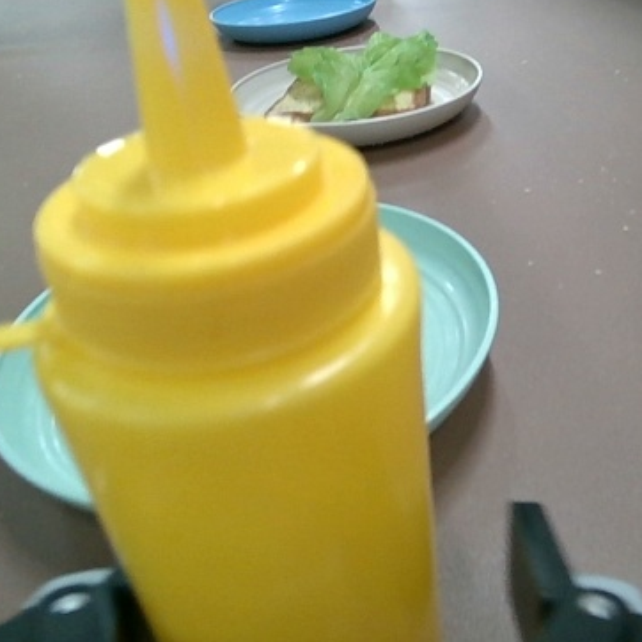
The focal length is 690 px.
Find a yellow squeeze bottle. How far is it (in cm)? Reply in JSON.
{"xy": [229, 344], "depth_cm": 6.3}
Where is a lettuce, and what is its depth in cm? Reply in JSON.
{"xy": [355, 84], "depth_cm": 49.9}
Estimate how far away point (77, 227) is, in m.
0.07
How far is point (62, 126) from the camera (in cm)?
57.4
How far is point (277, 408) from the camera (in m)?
0.07
